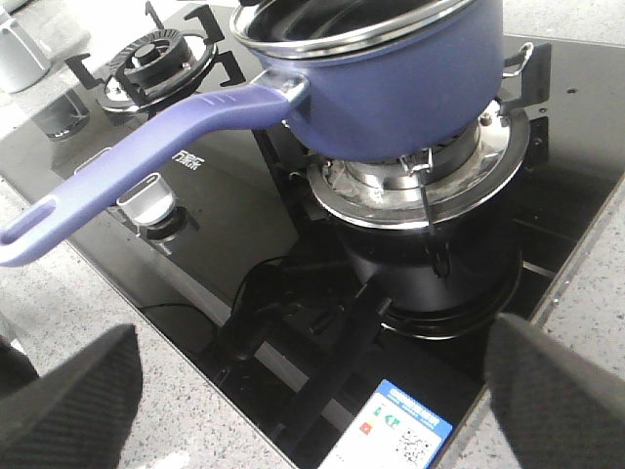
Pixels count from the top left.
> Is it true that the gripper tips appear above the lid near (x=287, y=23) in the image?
no
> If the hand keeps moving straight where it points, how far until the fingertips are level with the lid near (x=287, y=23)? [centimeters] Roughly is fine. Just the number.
23
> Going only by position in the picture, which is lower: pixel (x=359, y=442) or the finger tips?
pixel (x=359, y=442)
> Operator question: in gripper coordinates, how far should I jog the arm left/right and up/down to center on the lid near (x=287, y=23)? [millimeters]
left: 16, up: 83
